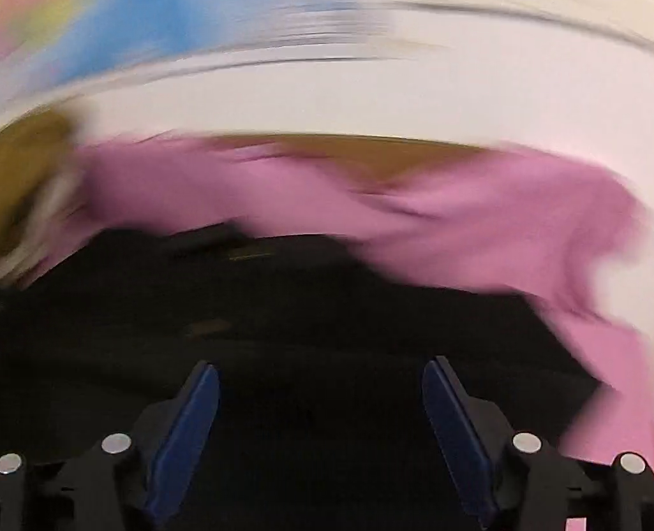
**Question:** Which one's nearer, the spot at (201, 48) or the spot at (483, 1)?
**Answer:** The spot at (483, 1)

**Question:** Compared with the spot at (371, 129), is the spot at (217, 307) closer to the camera? Return a boolean.
**Answer:** True

**Question:** Is the spot at (628, 424) more remote from the camera than the spot at (636, 244)? Return a boolean.
**Answer:** False

